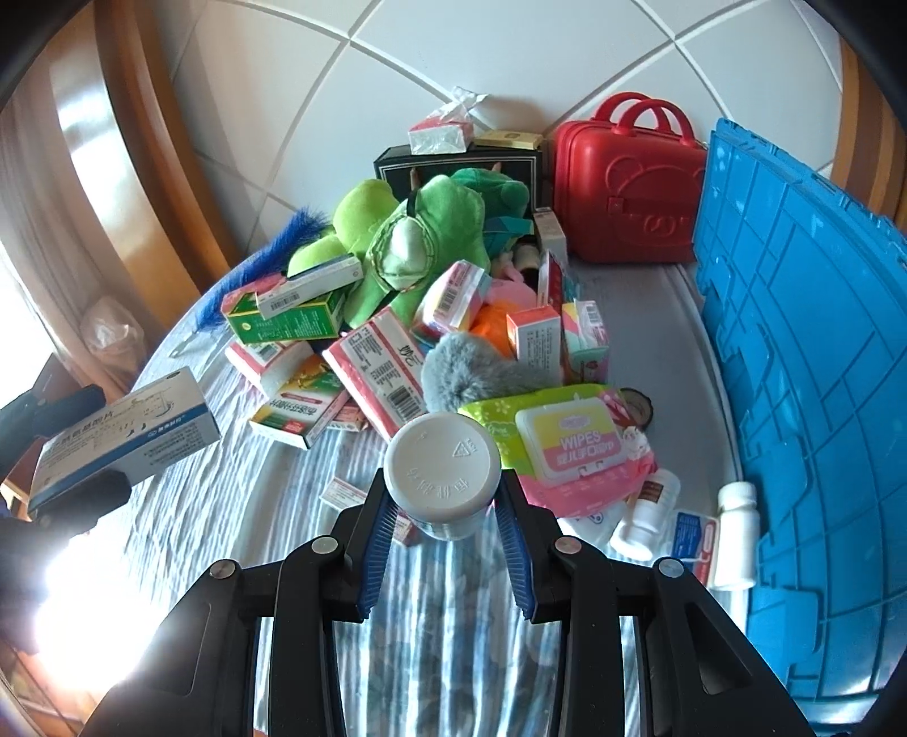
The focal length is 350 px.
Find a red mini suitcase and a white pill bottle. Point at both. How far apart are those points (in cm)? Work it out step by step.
Red mini suitcase: at (628, 185), depth ≈ 39.3 cm
White pill bottle: at (442, 461), depth ≈ 9.8 cm
Difference across the image ≈ 40.8 cm
Depth difference = 39.3 - 9.8 = 29.5 cm
Distance = √(difference across the image² + depth difference²) = √(40.8² + 29.5²) = 50.3 cm
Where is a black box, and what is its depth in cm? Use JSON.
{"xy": [521, 165], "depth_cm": 47.1}
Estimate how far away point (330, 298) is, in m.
0.39
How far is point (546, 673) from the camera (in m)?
0.21
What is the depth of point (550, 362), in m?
0.30
